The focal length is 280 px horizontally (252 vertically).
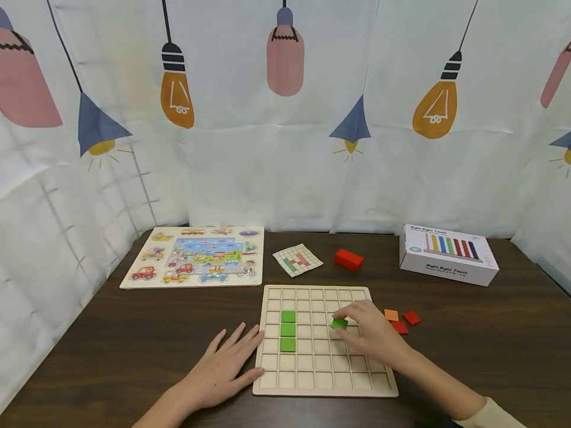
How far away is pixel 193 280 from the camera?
1.985 ft

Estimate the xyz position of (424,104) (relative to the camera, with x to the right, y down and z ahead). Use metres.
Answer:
(0.280, -0.245, 0.549)

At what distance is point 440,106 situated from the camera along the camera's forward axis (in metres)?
0.550

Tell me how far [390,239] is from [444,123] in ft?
1.142

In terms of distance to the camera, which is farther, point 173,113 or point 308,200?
point 308,200

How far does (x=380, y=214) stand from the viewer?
766 mm

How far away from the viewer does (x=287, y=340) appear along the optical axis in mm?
490

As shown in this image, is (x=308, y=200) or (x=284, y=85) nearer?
(x=284, y=85)

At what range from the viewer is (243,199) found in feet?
2.380

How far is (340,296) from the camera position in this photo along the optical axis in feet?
1.880

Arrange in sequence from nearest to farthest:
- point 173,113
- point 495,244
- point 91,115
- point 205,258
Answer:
1. point 91,115
2. point 173,113
3. point 205,258
4. point 495,244

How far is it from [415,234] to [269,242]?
367mm

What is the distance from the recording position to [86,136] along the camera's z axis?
53.3 cm

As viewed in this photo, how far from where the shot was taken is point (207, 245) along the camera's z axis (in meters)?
0.701

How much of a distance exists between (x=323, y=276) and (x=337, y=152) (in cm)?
31.9

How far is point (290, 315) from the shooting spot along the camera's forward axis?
537 mm

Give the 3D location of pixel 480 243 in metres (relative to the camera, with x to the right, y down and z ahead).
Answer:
(0.461, 0.078, 0.643)

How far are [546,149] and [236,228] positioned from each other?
779mm

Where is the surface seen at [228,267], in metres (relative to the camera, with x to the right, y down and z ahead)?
(-0.132, 0.137, 0.637)

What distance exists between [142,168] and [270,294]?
45.0 cm

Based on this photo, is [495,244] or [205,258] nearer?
[205,258]

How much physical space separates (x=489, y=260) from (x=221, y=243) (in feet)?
2.044

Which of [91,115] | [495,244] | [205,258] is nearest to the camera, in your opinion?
[91,115]
